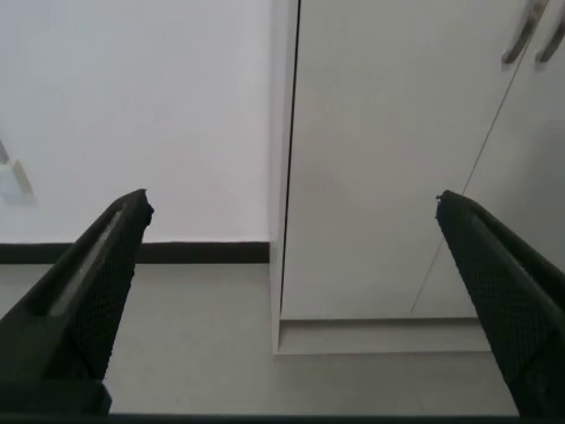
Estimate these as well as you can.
the depth at the surface at (195, 145)? Answer in centimetres.
68.4cm

Does the surface at (341, 177) lie beyond 93cm of the camera? Reply YES or NO.
NO

What is the depth separation between the surface at (505, 140) and the surface at (352, 359), the farther of the two? Answer in centimetres.
26.9cm

how about the surface at (177, 47), is it farther than 40cm from the camera
Reply YES or NO.
YES

Please tell me the depth of the surface at (346, 330) as seen from the camera. Answer in centimetres.
73.3cm

Please report the distance between the lens and the surface at (360, 362). Answer in centimetres.
71.2cm

